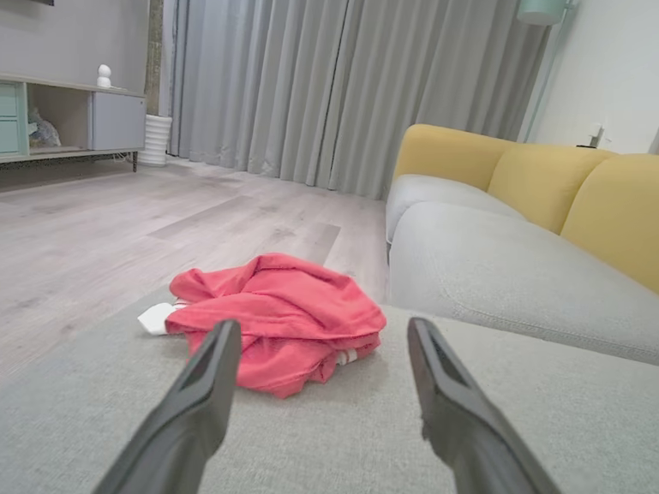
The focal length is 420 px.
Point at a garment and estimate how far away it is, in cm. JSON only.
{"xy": [279, 318], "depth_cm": 31.2}
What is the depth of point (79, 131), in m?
2.231
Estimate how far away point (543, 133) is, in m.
2.779
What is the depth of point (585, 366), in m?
0.424
